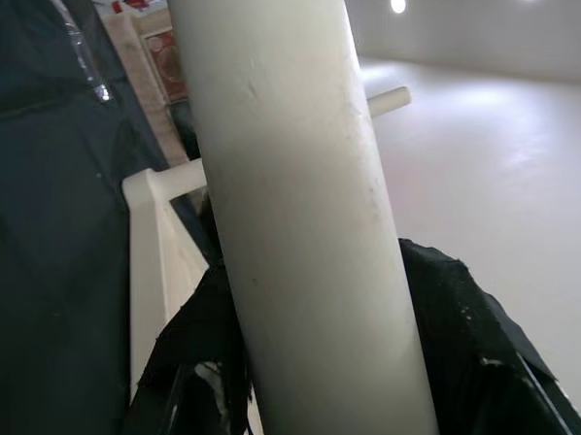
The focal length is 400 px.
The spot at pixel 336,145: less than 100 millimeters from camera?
yes
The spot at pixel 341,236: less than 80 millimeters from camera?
yes
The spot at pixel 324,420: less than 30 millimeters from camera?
no
